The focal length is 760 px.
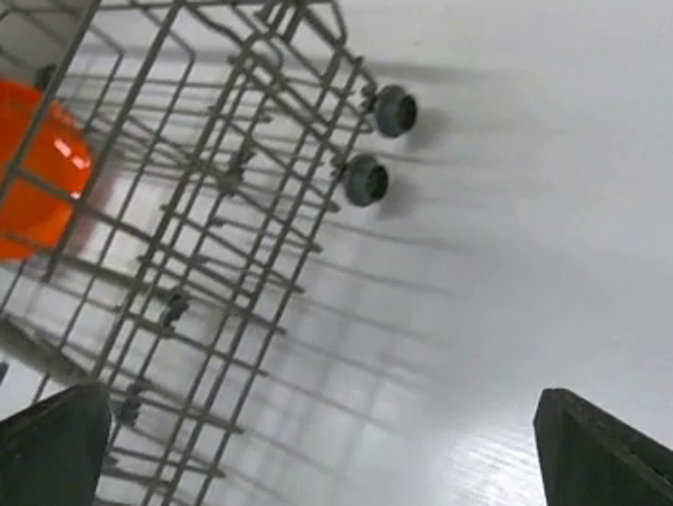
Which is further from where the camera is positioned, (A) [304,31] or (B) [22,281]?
(B) [22,281]

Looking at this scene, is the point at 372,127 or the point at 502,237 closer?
the point at 502,237

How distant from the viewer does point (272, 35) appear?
0.422 meters

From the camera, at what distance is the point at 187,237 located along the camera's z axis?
621mm

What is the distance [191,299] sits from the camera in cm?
58.1

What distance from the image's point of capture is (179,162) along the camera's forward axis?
0.656m

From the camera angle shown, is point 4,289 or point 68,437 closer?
point 68,437

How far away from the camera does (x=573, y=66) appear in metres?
0.495

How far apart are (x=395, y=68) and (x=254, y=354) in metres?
0.237

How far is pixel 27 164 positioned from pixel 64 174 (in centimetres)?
3.3

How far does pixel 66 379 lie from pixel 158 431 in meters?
0.106

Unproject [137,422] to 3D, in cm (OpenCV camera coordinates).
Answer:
(-15.0, 12.8, 56.5)

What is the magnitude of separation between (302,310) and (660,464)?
438 mm

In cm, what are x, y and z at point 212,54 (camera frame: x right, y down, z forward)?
(-11.2, -17.8, 69.7)

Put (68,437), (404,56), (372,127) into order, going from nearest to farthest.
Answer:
(68,437) < (372,127) < (404,56)

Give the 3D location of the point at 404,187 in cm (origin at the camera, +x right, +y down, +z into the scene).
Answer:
(4.7, -4.5, 52.8)

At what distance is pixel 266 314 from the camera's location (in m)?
0.548

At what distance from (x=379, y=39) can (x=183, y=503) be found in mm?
373

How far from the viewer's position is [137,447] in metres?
0.559

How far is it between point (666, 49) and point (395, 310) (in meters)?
0.232

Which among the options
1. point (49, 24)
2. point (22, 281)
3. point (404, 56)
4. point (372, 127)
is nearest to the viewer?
point (372, 127)

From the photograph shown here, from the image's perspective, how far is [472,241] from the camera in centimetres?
48.3

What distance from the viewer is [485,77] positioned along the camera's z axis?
1.730 feet
